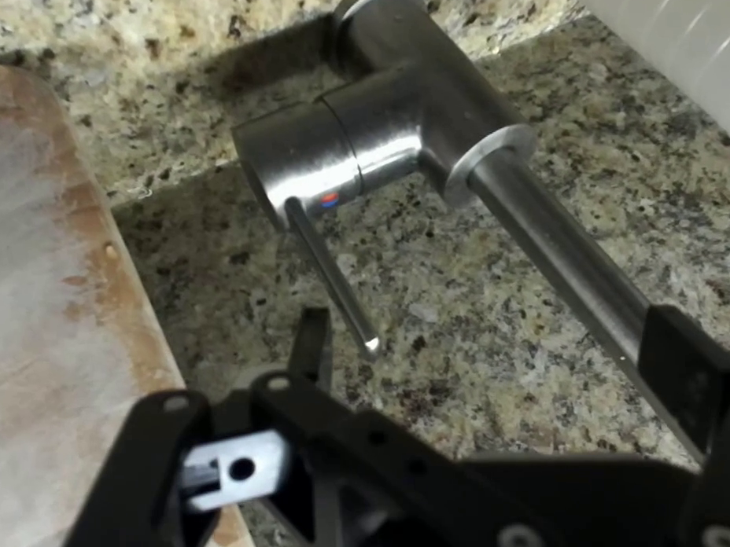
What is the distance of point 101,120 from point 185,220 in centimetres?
6.1

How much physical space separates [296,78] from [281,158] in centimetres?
8.3

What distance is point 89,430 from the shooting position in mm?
173

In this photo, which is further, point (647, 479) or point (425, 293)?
point (425, 293)

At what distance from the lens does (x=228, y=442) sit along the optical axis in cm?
11.0

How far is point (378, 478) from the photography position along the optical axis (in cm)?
8.3

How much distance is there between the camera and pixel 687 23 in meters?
0.234

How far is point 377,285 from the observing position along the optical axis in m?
0.278

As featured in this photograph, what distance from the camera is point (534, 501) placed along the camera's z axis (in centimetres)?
8.4

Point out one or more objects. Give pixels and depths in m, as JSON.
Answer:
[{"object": "steel faucet", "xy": [416, 106], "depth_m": 0.240}]

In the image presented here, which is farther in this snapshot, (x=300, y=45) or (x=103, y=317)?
(x=300, y=45)

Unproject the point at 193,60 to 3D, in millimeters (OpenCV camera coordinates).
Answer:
(-75, -94, 256)

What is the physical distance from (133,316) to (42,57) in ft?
0.382

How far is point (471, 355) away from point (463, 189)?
0.245ft

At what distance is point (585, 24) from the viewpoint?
36.5cm

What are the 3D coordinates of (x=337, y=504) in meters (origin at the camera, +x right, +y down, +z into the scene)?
(-0.004, 0.038, 0.096)

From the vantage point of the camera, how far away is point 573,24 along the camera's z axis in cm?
36.5
